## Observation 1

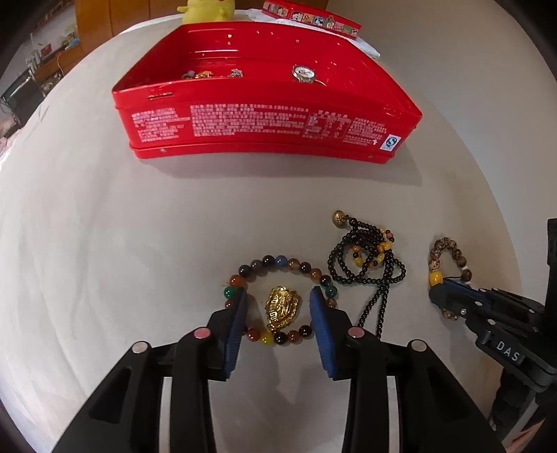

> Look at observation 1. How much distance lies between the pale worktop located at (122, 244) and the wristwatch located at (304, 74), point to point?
10 inches
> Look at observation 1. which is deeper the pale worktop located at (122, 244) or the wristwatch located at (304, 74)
the wristwatch
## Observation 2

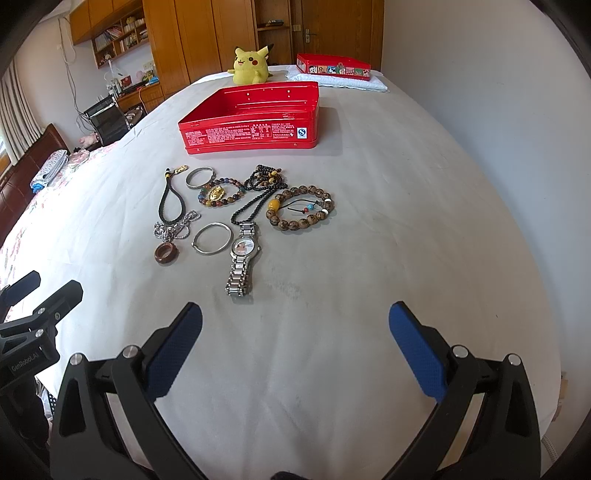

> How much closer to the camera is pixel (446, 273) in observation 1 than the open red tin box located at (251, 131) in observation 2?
7 inches
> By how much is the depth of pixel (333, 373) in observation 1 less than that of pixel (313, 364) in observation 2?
4 inches
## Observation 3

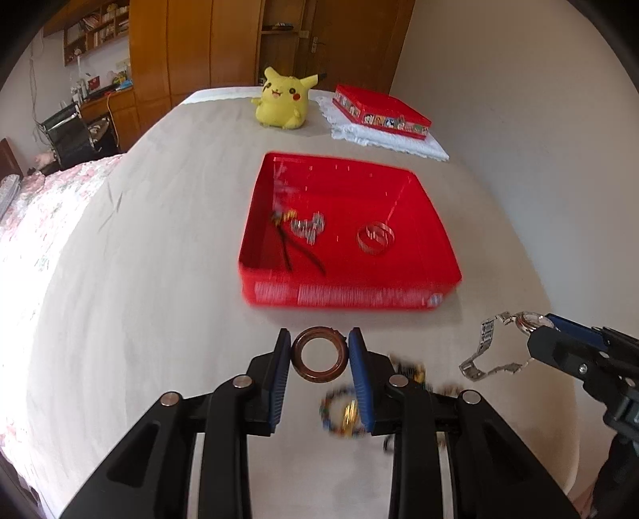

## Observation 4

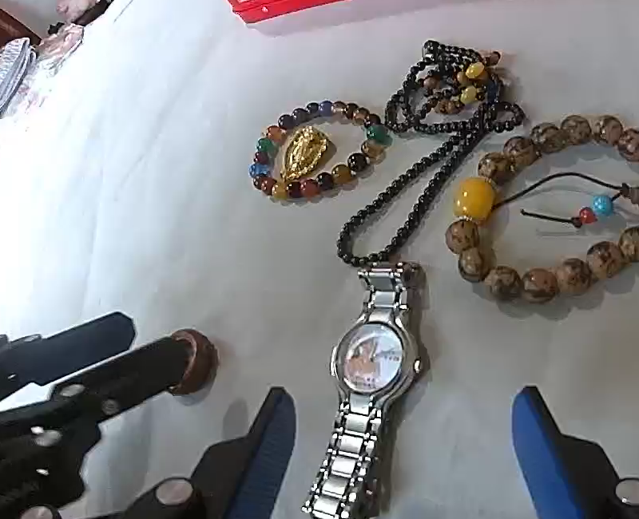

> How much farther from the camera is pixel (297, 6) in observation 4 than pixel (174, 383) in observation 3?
3 inches
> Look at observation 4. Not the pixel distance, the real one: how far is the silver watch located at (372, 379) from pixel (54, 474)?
4 inches
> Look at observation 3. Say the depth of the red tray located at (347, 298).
10 inches
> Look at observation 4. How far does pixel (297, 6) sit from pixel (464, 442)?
11 inches
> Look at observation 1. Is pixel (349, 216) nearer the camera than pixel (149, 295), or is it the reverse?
pixel (149, 295)
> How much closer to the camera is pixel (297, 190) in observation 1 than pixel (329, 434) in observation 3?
2 inches
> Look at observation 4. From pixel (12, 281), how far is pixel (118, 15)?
14 inches
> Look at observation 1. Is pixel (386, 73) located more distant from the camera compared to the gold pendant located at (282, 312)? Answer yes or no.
yes
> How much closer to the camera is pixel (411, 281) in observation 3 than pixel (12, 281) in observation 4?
5 inches
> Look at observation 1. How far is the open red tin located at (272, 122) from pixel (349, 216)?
3 inches
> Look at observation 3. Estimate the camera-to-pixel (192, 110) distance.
23 inches
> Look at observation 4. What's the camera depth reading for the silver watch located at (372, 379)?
6 inches
